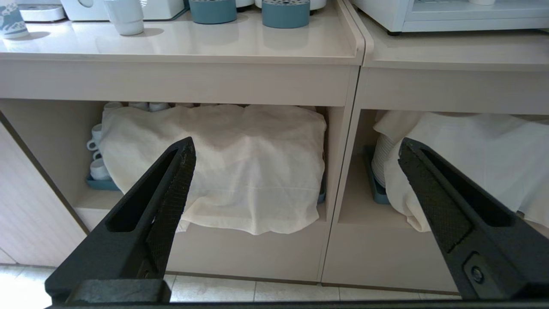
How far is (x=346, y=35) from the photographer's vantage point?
59.6 cm

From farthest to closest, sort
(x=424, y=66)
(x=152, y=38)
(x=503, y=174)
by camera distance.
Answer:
(x=503, y=174) → (x=152, y=38) → (x=424, y=66)

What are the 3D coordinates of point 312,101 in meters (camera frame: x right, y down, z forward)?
(0.079, -0.114, 0.580)

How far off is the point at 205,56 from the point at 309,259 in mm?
741

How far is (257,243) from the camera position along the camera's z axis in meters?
0.922

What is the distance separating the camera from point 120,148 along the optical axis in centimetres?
86.4

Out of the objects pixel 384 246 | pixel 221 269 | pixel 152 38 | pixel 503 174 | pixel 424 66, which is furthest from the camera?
pixel 221 269

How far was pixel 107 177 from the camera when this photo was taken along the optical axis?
36.31 inches

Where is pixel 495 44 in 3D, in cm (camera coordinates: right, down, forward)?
(44.6, -22.5, 55.5)

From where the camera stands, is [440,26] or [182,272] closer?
[440,26]

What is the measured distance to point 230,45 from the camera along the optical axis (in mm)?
575

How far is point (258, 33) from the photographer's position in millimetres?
638

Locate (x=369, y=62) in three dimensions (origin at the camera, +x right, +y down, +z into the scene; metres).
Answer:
(0.174, -0.172, 0.508)

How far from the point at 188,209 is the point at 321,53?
59.8 cm

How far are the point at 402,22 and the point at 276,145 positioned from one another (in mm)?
426

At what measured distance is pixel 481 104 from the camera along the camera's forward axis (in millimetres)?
548

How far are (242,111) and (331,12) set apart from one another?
15.48 inches

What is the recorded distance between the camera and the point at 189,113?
2.933 feet

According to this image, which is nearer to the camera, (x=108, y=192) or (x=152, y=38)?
(x=152, y=38)

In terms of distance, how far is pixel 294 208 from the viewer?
0.841 meters

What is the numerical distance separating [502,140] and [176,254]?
3.475 feet

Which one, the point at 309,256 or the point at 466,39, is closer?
the point at 466,39

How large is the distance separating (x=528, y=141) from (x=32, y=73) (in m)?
1.165
